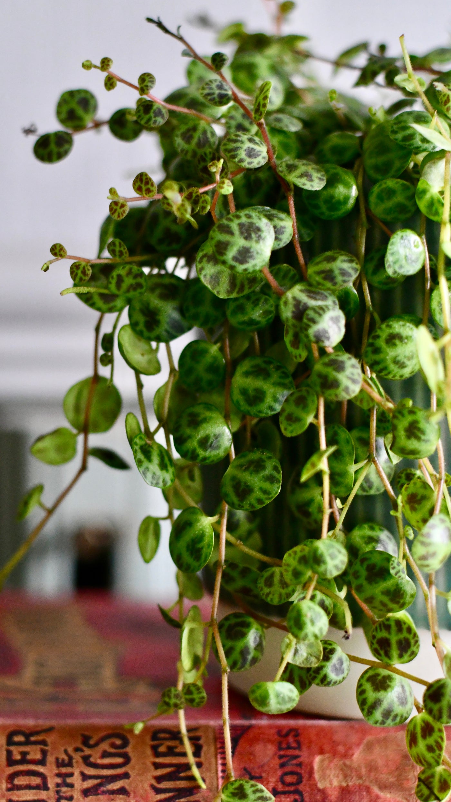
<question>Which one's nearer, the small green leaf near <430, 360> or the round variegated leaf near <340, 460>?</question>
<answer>The small green leaf.</answer>
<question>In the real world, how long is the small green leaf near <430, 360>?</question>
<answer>0.4 in.</answer>
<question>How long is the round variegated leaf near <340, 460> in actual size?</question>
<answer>0.5 in.</answer>
